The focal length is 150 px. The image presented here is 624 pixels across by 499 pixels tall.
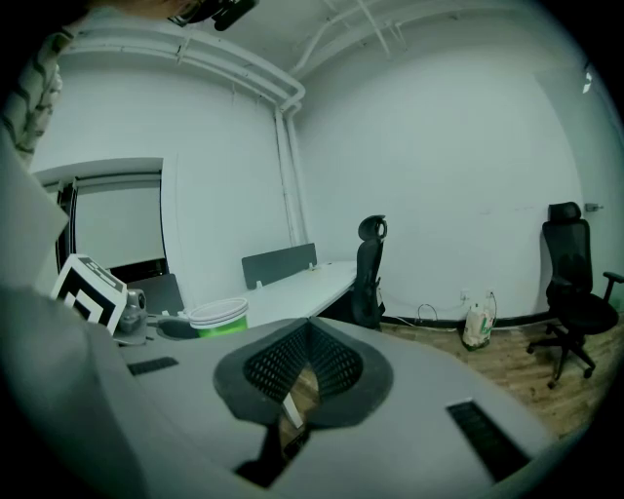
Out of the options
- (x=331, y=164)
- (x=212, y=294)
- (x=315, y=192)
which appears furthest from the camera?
(x=315, y=192)

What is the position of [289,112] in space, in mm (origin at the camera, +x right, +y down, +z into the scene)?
(-280, -1746, 1511)

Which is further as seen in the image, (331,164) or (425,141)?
(331,164)

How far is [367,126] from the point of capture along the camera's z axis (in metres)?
1.18

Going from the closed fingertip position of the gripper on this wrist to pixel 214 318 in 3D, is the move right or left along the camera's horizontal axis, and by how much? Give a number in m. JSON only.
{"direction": "left", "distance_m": 0.095}

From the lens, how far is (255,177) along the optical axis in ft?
4.03

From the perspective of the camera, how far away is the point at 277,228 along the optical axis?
137.7 centimetres

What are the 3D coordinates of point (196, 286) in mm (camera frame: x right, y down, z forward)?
(-736, 252, 797)

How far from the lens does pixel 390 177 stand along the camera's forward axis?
117.9 centimetres

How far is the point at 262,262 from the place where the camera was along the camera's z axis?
3.572 feet

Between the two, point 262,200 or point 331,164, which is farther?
point 331,164

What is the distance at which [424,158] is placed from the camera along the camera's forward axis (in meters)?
0.96

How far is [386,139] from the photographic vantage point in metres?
1.11

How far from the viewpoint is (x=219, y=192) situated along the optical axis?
97.4 centimetres

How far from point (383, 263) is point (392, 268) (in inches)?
3.80

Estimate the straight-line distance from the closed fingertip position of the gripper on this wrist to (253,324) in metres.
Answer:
0.57

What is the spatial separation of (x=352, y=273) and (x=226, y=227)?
1.00 m

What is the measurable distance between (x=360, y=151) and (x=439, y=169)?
29.51 inches

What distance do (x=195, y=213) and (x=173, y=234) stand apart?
20.1 cm

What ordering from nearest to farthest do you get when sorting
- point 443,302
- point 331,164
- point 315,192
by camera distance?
point 443,302 → point 331,164 → point 315,192

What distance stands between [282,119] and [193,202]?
147.1 cm

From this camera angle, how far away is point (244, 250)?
43.26 inches

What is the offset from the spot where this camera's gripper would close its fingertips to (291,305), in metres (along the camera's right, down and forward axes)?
(-0.091, 0.237, 0.594)

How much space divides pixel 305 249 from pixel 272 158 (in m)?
1.02

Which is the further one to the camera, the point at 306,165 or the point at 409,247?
the point at 306,165

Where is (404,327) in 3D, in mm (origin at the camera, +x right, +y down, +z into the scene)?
(965, 837, 1264)

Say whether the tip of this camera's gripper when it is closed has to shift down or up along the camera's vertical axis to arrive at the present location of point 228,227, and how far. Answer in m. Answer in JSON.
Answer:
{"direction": "up", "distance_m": 0.199}
